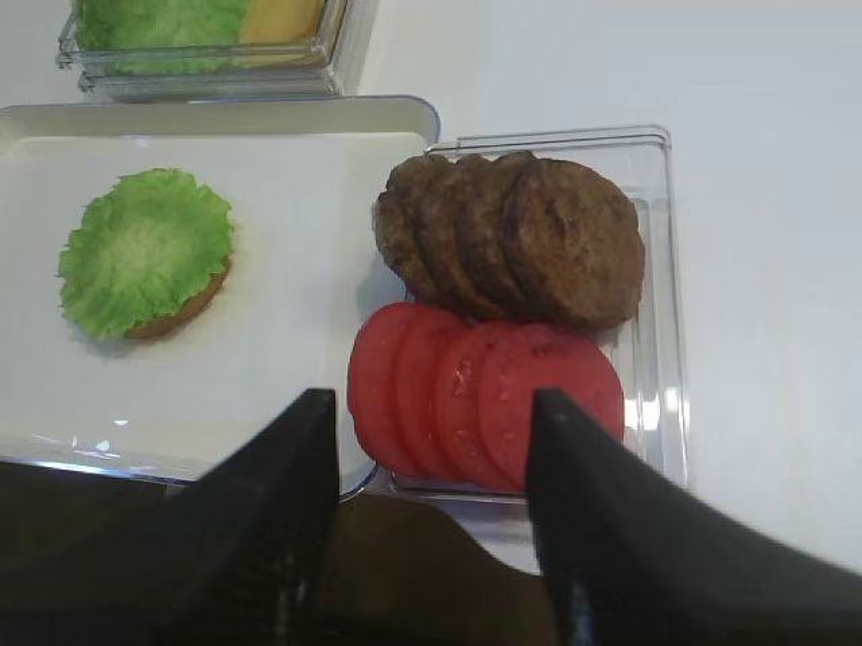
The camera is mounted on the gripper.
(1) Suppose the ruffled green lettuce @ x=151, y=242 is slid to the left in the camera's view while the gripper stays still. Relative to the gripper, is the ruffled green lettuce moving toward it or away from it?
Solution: away from it
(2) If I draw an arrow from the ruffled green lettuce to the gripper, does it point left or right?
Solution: right
